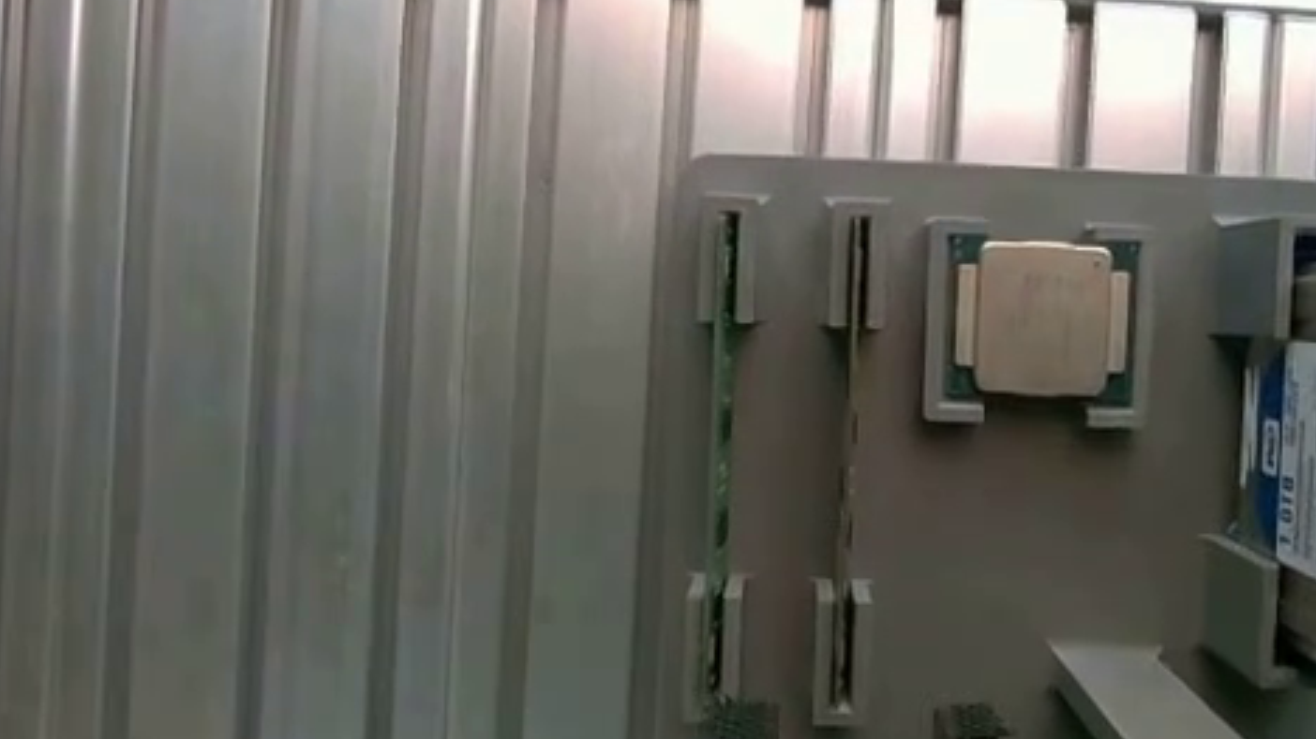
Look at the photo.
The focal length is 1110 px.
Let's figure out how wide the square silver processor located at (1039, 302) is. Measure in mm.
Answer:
Approximately 40 millimeters.
